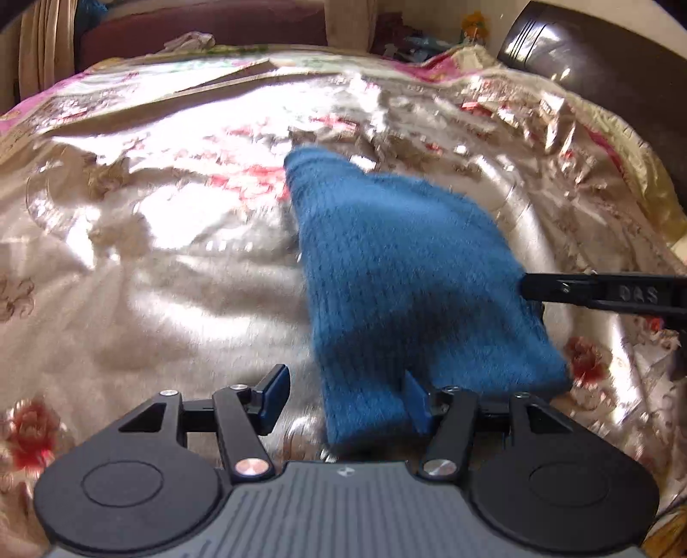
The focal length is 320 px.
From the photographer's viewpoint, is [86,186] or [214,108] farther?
[214,108]

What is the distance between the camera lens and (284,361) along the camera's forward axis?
0.184 metres

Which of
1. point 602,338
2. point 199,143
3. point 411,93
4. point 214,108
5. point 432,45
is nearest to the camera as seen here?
point 602,338

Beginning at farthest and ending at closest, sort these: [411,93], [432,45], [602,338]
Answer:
[432,45], [411,93], [602,338]

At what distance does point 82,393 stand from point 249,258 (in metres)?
0.153

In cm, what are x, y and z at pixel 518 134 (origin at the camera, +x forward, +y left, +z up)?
(59.7, -40.8, 38.2)

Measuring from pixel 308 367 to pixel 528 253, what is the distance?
25.4 cm

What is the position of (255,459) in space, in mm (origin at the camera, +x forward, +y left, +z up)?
(63, 20, -36)

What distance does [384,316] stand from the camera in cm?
16.2

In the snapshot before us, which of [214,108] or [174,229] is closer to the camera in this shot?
[174,229]

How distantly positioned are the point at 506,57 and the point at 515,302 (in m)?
1.505

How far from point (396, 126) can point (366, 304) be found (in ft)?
1.335

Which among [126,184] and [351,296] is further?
[126,184]

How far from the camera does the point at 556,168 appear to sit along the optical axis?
21.66 inches

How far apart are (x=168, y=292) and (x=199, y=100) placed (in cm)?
43.7

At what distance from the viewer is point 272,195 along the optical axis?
0.917 feet

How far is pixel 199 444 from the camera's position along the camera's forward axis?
14.1cm

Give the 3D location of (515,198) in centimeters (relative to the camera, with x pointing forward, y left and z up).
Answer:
(34.9, -21.5, 12.5)

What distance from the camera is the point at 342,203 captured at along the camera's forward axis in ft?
0.689

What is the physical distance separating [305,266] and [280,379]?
0.075 meters

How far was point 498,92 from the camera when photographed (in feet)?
2.227

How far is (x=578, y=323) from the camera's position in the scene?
24.1 centimetres

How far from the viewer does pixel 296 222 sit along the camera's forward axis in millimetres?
258
